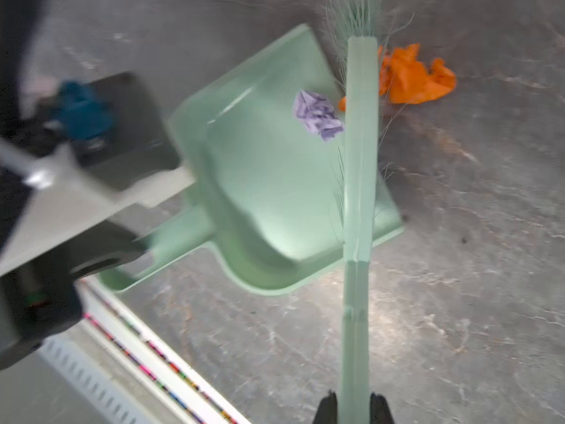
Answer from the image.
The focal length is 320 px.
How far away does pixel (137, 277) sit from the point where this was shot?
25.6 cm
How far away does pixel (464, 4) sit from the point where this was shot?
19.0 cm
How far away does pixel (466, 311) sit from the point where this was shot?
21.6 cm
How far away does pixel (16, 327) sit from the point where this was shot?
15.2 cm
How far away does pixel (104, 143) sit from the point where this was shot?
13.6 cm
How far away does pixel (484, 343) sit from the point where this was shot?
21.4 cm
